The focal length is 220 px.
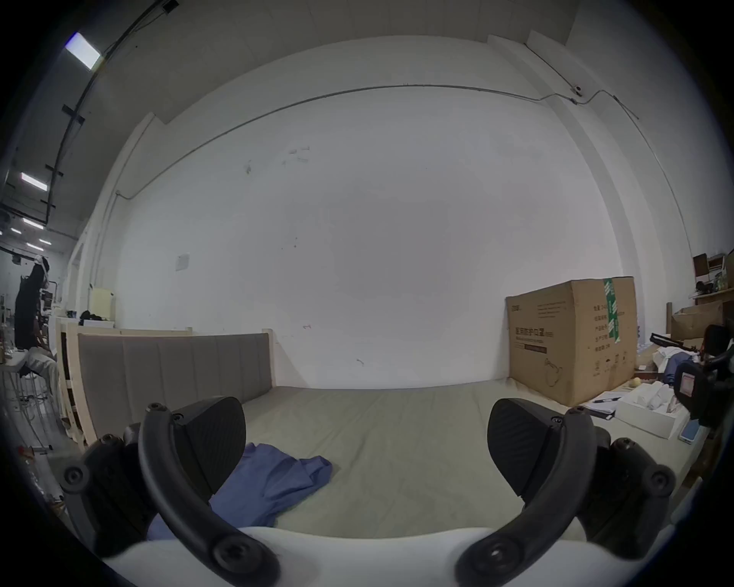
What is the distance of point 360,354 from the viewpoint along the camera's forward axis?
126.2 cm

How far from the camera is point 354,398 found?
1.05m

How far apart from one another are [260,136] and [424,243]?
6.472 ft

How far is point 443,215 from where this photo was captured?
1301 millimetres

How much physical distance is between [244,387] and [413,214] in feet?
4.70

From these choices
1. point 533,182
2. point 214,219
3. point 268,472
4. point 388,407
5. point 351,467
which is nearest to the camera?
point 268,472

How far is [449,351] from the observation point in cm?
119.4

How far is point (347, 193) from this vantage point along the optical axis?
1.41 m

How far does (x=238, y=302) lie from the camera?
1.42 meters

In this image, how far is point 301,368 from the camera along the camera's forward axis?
129.6cm

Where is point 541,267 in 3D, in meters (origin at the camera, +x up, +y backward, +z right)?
(0.185, -1.163, 1.182)

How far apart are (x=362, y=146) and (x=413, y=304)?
4.179 feet

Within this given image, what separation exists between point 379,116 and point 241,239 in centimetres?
157.6

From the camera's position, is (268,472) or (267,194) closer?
(268,472)

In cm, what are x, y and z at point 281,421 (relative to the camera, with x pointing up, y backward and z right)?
(-51.1, -73.1, -34.3)

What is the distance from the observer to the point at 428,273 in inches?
50.02

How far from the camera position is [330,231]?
139.0cm

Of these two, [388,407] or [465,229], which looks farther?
[465,229]

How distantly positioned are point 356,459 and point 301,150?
2048 mm

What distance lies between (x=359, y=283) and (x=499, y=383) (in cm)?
102.5

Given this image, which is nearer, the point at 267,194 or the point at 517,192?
the point at 517,192

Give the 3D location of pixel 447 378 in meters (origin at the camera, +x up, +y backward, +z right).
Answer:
(-0.500, -1.172, 0.476)

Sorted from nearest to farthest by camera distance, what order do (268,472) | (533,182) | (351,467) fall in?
(268,472) → (351,467) → (533,182)
